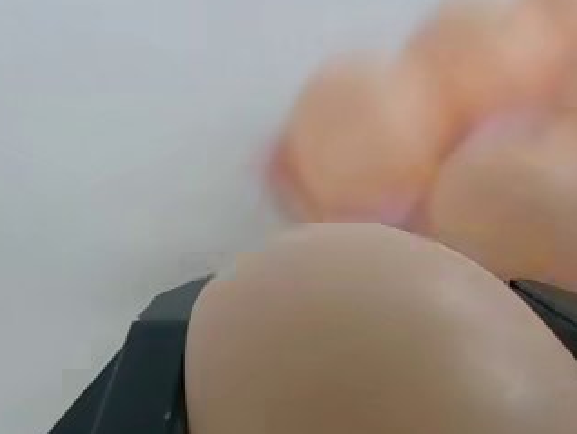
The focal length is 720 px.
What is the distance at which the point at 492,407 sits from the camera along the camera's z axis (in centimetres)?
6.0

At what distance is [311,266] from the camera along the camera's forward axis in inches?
2.80

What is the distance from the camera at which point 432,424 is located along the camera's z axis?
0.06 metres

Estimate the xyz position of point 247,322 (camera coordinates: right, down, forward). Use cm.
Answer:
(-0.4, 1.0, 6.9)

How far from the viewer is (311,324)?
0.217 feet

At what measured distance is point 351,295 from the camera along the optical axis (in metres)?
0.07

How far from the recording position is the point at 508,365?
0.06 metres

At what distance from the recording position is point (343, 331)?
6.5 centimetres

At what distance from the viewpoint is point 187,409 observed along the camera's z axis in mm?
68

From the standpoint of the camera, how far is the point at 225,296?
0.242 feet
